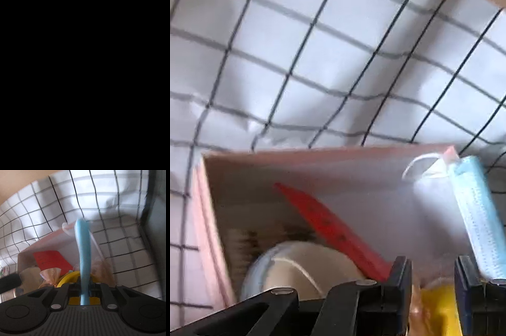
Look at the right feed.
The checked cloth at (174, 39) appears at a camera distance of 205 mm.
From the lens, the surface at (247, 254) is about 246 mm away.
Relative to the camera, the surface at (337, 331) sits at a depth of 76 mm.
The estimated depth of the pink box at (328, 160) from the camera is 256 mm.
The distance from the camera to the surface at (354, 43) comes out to 226 mm.
